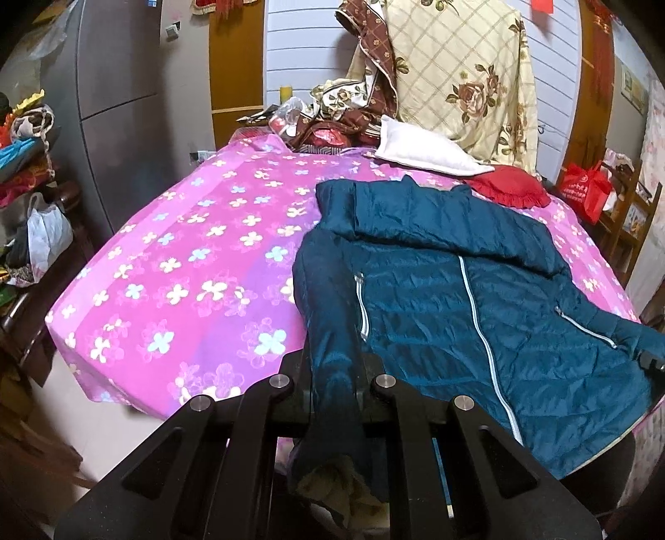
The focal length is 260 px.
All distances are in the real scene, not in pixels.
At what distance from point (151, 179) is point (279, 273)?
4.291 ft

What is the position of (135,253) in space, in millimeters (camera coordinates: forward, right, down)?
(410, -391, -37)

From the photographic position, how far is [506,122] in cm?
83.6

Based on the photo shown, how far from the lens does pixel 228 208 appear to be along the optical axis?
53.7cm

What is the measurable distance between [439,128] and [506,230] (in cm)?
86.3

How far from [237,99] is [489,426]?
1558 millimetres

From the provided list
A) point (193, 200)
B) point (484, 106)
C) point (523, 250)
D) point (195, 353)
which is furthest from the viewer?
point (484, 106)

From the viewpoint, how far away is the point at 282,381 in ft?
0.255

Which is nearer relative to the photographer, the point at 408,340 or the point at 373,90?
the point at 408,340

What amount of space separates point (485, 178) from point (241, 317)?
2.722 ft

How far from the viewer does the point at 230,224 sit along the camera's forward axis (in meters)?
0.489

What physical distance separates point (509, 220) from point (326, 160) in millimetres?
595

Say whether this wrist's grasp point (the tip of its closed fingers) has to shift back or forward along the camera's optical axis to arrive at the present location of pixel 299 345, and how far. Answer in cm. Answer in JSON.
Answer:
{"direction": "forward", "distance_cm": 16.6}

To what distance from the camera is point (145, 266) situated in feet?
1.259

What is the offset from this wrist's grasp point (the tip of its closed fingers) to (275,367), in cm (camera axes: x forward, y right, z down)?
(14.2, -6.0, 7.4)

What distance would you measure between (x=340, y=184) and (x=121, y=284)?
447mm

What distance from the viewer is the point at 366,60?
813mm

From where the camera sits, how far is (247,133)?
0.930 metres

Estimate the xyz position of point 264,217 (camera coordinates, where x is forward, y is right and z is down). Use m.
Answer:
(0.512, -0.133, -0.114)

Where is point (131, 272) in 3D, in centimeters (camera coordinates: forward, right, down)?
(36.7, -36.0, 0.2)

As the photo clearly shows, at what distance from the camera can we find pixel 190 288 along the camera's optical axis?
353 millimetres

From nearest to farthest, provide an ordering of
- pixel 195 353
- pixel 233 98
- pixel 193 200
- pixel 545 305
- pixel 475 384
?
pixel 475 384 → pixel 195 353 → pixel 545 305 → pixel 193 200 → pixel 233 98

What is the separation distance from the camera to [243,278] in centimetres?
37.6

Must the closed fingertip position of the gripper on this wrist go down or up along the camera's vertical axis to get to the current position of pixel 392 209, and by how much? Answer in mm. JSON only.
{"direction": "up", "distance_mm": 135}

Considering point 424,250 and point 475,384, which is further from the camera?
point 424,250

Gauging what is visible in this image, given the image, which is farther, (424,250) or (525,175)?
(525,175)

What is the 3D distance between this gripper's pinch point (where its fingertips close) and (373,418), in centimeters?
6.5
